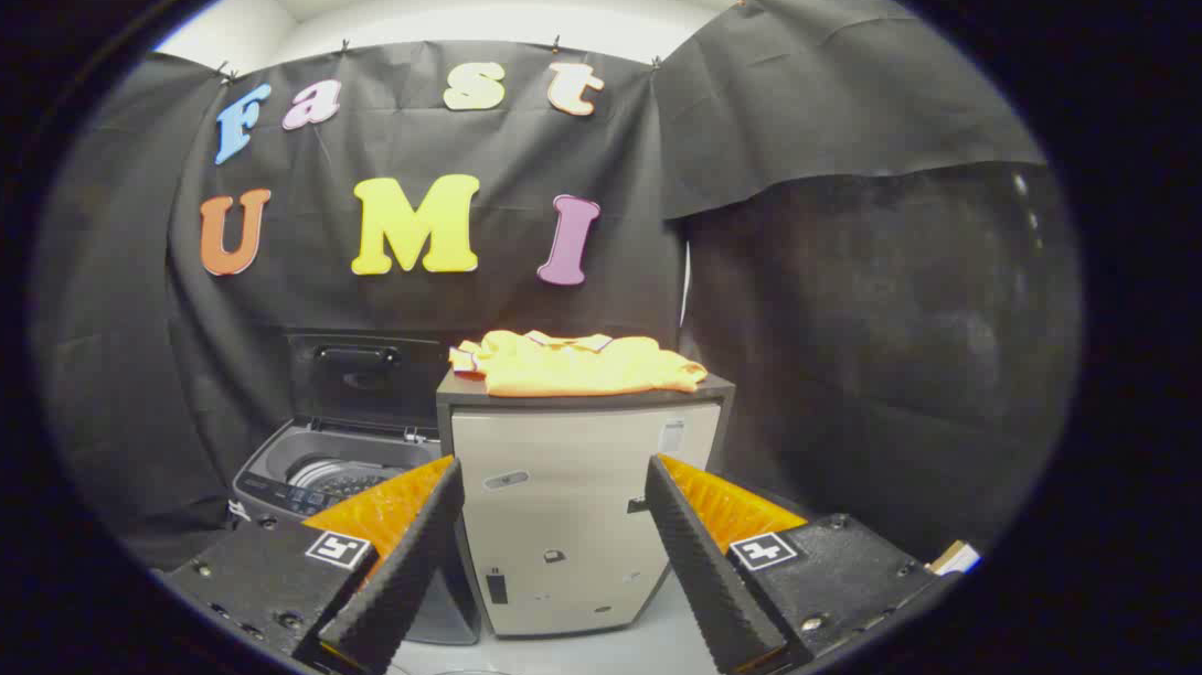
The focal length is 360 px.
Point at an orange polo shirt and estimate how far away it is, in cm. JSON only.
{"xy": [534, 364], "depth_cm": 46.6}
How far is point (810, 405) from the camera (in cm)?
60.8
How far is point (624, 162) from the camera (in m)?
1.001
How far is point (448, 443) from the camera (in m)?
0.402
